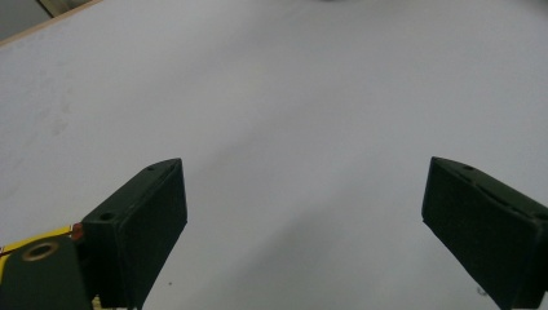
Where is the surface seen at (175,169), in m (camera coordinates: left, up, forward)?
(0.031, -0.005, 0.090)

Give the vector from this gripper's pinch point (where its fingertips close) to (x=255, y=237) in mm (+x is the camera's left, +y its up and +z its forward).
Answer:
(20, -38, 38)

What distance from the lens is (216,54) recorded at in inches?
9.49

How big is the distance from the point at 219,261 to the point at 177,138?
0.303 feet

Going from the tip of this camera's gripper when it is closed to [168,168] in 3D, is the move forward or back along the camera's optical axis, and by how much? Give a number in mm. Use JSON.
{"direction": "back", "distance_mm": 25}

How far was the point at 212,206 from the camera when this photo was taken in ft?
0.538

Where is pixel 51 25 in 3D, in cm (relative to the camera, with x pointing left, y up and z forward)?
(25.4, 14.8, 31.8)

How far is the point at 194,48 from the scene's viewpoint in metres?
0.251

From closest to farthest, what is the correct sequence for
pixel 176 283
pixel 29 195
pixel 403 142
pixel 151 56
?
pixel 176 283 < pixel 403 142 < pixel 29 195 < pixel 151 56

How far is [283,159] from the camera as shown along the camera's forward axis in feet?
0.571

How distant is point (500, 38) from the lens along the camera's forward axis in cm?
20.2

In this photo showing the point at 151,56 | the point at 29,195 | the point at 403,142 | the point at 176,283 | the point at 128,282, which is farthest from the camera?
the point at 151,56

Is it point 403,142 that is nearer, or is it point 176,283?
point 176,283

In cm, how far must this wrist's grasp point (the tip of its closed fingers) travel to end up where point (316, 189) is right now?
5.1

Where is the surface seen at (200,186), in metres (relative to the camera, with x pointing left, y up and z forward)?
(0.044, -0.020, 0.173)

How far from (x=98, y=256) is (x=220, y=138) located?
132 millimetres

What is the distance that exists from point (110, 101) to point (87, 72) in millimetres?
57

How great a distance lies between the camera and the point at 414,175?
6.12 inches

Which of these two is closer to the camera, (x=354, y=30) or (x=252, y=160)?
(x=252, y=160)

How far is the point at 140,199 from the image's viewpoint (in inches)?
2.79

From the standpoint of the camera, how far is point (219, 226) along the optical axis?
157mm

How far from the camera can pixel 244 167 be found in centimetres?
17.5

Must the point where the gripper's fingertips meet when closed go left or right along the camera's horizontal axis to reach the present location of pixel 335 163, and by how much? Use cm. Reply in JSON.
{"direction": "right", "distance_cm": 2.7}

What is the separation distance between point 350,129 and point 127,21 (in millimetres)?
269

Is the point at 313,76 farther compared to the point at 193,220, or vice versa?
the point at 313,76

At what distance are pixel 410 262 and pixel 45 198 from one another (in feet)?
0.737

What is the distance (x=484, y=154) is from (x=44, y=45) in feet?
1.327
